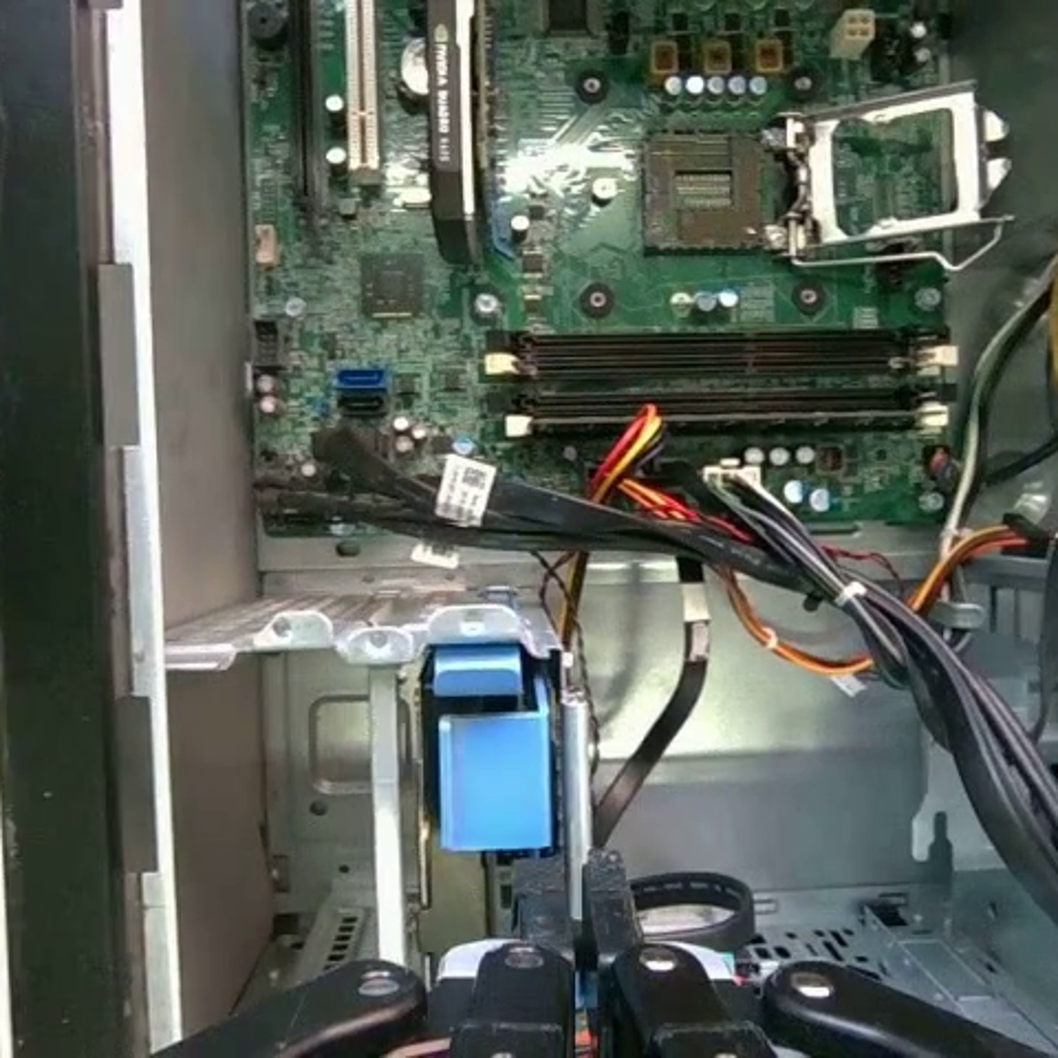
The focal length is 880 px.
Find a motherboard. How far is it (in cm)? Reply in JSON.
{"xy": [543, 221], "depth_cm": 30.4}
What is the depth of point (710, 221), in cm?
30.4
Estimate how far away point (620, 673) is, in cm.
32.7
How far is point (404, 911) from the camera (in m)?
0.172
